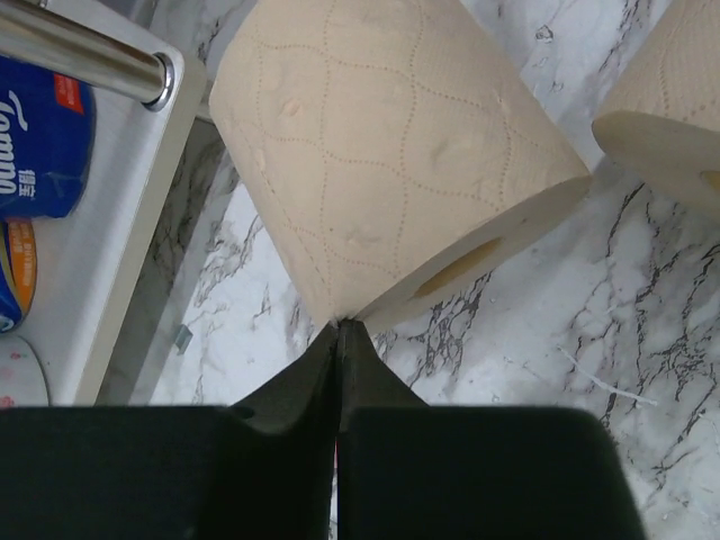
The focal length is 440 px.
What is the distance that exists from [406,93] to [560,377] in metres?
0.143

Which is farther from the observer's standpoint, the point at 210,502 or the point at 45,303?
the point at 45,303

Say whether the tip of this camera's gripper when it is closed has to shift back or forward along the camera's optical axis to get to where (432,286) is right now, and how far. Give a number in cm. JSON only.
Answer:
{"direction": "forward", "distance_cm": 2.1}

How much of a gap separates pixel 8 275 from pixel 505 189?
1.103 feet

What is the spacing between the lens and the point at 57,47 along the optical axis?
7.49 inches

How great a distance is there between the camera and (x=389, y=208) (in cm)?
12.4

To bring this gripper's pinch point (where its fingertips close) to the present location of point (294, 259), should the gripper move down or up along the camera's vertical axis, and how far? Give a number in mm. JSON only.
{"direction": "up", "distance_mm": 24}

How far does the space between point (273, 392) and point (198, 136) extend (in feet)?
0.919

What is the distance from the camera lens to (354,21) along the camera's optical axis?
5.13 inches

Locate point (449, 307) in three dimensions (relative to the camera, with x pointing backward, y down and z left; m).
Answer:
(-0.222, 0.016, -0.043)

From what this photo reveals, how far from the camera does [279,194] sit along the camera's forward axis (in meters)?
0.146

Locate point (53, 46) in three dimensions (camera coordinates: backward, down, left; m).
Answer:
(-0.189, -0.099, 0.135)

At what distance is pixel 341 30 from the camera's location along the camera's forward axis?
0.431ft

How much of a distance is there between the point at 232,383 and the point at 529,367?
20.0cm

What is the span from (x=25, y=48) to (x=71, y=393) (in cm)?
21.5

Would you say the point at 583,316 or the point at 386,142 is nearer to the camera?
the point at 386,142

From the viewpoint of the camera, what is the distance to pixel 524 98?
12.8 cm

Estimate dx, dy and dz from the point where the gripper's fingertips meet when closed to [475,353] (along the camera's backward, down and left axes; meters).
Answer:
(-0.068, 0.020, -0.062)

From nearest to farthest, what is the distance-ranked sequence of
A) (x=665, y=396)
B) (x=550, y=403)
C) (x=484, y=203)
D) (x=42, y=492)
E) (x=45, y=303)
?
(x=42, y=492) < (x=484, y=203) < (x=665, y=396) < (x=550, y=403) < (x=45, y=303)

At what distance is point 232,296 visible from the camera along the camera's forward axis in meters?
0.303

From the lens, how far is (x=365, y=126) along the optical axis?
0.127 meters

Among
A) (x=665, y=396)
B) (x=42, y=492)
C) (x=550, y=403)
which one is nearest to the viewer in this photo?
(x=42, y=492)

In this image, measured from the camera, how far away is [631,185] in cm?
18.0

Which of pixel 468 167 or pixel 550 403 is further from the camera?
pixel 550 403

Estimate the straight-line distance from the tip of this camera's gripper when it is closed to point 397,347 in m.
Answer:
0.095

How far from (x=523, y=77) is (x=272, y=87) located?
122 millimetres

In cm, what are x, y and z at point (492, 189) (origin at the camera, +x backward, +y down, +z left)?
(-11.6, -2.3, -3.4)
